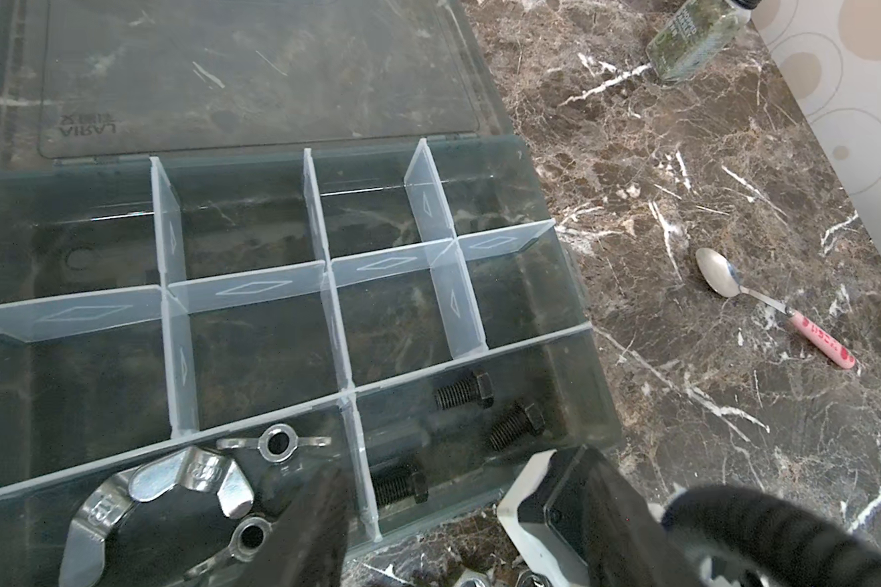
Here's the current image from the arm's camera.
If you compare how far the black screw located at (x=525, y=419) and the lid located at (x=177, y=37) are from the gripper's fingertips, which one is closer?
black screw

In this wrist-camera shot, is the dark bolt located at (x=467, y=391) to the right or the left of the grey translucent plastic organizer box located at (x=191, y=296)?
right

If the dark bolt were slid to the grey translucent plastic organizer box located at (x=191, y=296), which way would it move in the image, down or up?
up

